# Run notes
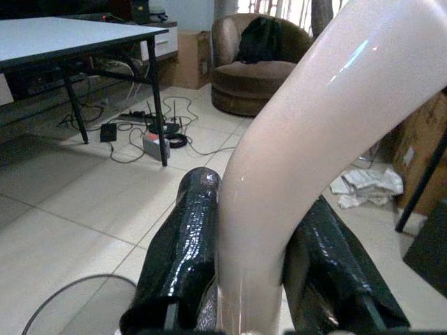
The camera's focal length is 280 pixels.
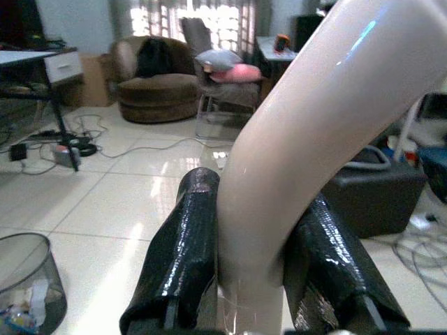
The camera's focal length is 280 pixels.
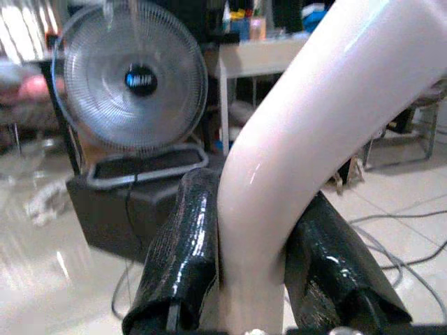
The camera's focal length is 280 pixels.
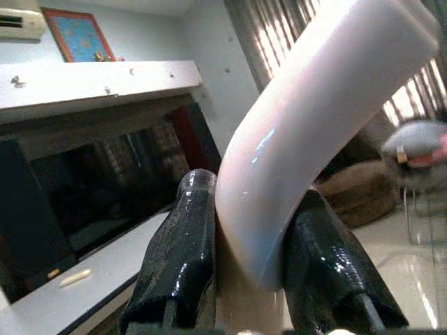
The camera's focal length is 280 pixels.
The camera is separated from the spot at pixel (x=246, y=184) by seven centimetres.
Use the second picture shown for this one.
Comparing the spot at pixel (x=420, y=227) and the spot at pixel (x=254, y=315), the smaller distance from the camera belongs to the spot at pixel (x=254, y=315).
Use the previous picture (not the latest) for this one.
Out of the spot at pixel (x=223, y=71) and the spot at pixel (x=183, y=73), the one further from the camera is the spot at pixel (x=223, y=71).
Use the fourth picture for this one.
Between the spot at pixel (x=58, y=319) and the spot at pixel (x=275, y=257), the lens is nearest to the spot at pixel (x=275, y=257).
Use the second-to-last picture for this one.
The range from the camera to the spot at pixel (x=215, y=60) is one hundred fifteen centimetres.
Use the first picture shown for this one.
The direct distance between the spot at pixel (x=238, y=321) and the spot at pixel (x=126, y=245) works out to one hundred three centimetres.
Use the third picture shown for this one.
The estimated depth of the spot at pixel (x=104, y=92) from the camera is seventy-nine centimetres.
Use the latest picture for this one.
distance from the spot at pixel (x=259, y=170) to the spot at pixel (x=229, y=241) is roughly two centimetres
